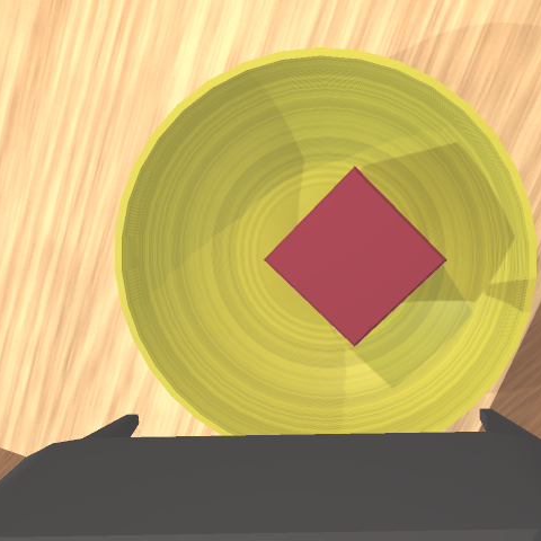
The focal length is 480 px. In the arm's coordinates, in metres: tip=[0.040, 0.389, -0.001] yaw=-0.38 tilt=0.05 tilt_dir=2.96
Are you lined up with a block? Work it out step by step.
Block: pixel (355, 257)
Where the gripper would land: (327, 323)
Offset right in the image ≈ 0.015 m
Offset up in the image ≈ 0.044 m
Image right, in the arm's axes = (cos(yaw), sin(yaw)) = (cos(-0.38), sin(-0.38)) = (0.929, -0.371)
Image up, in the arm's axes = (-sin(yaw), cos(yaw)) = (0.371, 0.929)
Move = offset right × image right + offset up × image up = 0.015 × (0.929, -0.371) + 0.044 × (0.371, 0.929) = (0.030, 0.035) m
New position = tip + move = (0.040, 0.389) + (0.030, 0.035) = (0.070, 0.424) m
Distance to move = √(0.030² + 0.035²) = 0.046 m
Lined up (within 0.02 m)? 0.046 ≥ 0.02, so no
